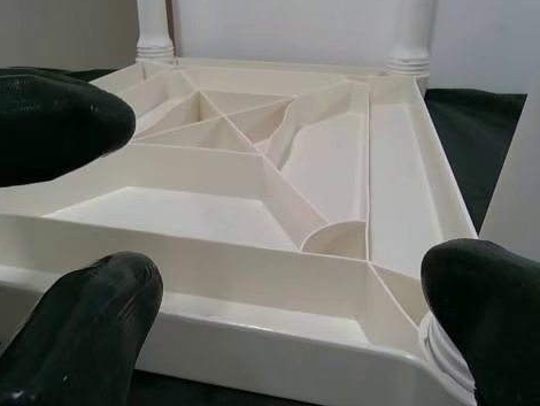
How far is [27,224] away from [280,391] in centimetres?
12.0

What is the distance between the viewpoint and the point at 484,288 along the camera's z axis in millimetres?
82

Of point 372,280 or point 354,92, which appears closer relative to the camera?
point 372,280

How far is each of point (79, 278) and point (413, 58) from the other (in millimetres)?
525

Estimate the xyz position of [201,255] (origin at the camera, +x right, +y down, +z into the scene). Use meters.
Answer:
(-0.026, 0.020, 0.175)

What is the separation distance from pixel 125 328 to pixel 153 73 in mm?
538

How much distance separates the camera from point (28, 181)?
0.103m

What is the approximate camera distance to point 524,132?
0.117 metres

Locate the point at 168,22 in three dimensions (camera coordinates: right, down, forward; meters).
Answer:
(-0.139, -0.246, 0.635)

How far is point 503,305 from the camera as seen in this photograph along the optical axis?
7.7cm

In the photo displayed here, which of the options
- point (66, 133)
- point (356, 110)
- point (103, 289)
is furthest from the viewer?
point (356, 110)

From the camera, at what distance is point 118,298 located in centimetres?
7.6

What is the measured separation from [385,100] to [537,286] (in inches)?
18.72

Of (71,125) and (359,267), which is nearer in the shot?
(71,125)

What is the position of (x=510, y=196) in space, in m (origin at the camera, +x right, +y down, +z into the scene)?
(0.061, -0.002, 0.119)

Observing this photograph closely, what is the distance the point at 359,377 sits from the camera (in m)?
0.158

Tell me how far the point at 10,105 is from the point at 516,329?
0.095m

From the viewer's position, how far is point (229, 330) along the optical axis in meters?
0.163

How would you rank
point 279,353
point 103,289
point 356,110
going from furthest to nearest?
point 356,110 → point 279,353 → point 103,289

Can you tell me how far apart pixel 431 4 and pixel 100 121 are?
0.505m

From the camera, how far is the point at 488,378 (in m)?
0.078

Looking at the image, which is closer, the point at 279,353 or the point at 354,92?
the point at 279,353

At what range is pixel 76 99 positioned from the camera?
0.105 metres
